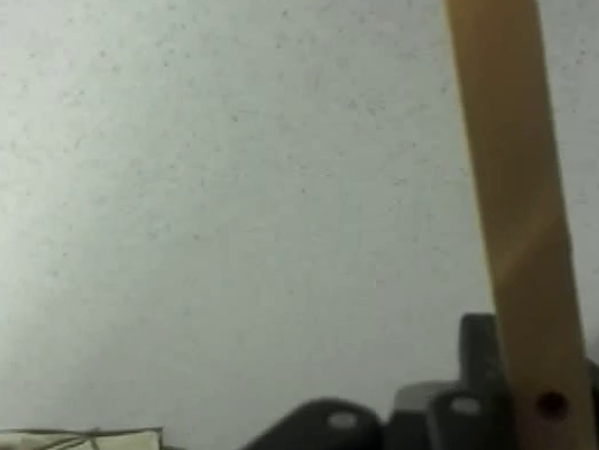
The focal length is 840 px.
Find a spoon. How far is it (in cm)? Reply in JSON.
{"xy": [511, 135], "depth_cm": 11.5}
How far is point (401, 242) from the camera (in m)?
0.447
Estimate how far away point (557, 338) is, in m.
0.124
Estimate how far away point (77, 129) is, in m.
0.368
